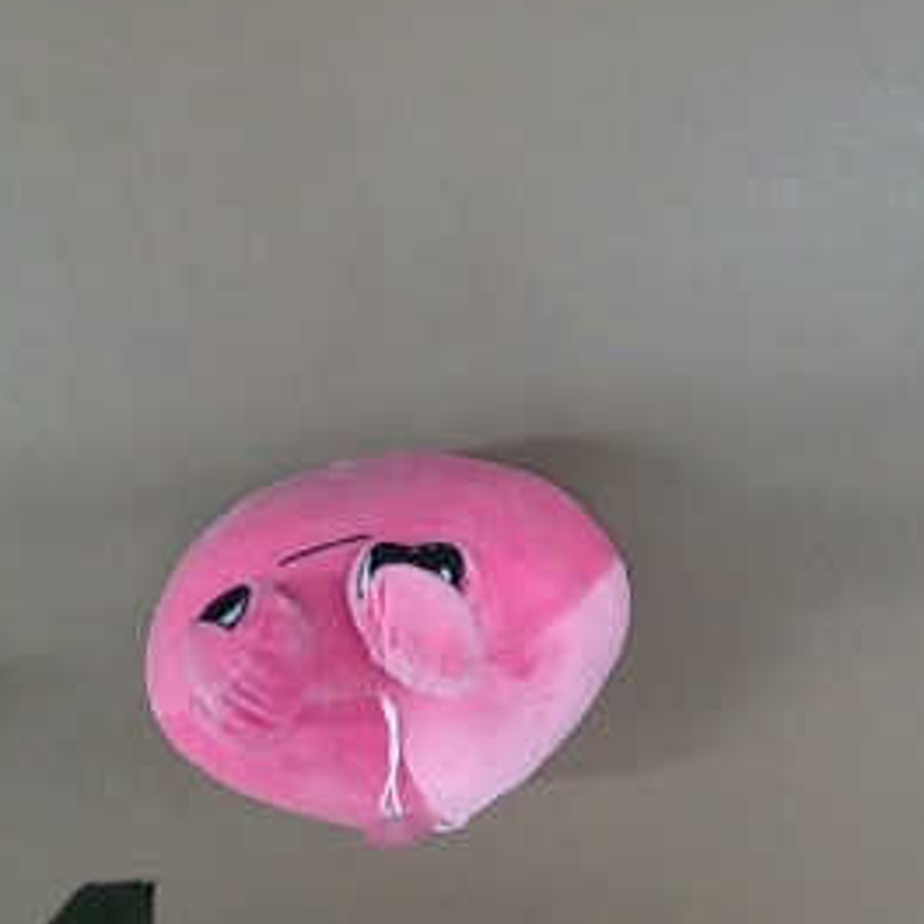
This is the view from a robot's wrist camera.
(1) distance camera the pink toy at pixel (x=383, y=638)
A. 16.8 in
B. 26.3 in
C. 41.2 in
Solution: A
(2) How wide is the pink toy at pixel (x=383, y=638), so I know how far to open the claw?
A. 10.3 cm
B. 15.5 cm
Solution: B
